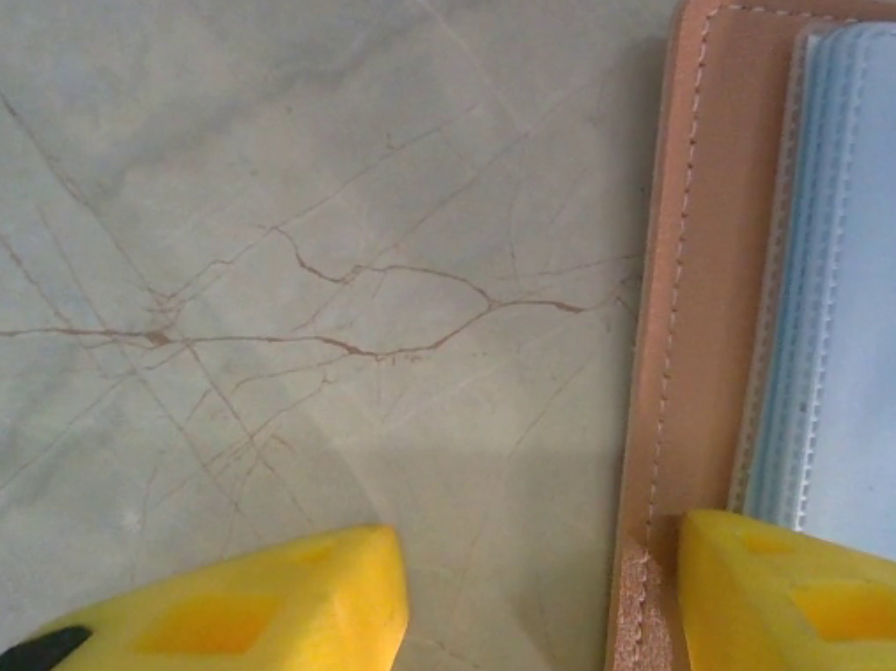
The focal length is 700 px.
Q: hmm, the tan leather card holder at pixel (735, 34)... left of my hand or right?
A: right
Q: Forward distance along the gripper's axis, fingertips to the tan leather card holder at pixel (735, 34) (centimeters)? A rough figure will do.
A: 2 cm
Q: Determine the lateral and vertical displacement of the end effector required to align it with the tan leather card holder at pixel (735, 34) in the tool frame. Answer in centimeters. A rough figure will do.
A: right: 2 cm, up: 6 cm
